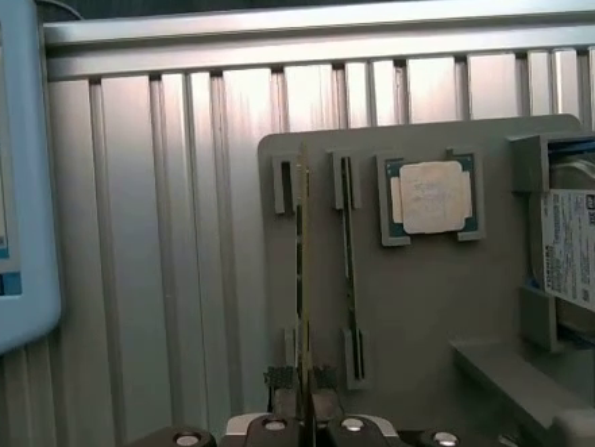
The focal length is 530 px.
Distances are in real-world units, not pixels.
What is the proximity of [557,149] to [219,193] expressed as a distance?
0.21 m

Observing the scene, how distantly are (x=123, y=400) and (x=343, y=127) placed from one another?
0.23 m

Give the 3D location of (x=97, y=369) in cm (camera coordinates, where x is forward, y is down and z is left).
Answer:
(34.9, 9.7, 13.3)

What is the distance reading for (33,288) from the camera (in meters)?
0.31

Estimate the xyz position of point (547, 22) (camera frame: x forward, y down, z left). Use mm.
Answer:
(353, -133, -165)

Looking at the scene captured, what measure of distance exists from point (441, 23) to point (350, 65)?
66 mm

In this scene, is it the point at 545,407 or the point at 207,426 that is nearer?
the point at 545,407

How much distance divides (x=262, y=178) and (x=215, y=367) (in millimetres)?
129

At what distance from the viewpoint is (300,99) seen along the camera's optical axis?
0.34 metres

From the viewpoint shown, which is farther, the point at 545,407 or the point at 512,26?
the point at 512,26

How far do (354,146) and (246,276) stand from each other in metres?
0.11

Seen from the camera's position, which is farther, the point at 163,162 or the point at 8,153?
the point at 163,162

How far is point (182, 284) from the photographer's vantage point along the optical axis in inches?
13.71

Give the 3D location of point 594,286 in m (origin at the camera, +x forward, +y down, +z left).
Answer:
(0.273, 0.032, -0.149)

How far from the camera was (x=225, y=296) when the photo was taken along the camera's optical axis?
350 mm

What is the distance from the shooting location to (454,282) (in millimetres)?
346

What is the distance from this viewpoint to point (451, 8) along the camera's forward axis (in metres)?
0.34

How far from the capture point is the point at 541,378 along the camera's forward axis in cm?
28.6

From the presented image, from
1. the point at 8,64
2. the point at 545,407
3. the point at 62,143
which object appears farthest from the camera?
the point at 62,143

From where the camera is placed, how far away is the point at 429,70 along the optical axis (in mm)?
346

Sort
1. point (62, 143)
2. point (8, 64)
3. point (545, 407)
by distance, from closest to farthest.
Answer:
point (545, 407)
point (8, 64)
point (62, 143)

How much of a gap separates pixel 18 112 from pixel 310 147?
0.18 m

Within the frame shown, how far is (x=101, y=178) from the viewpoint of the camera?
0.34m
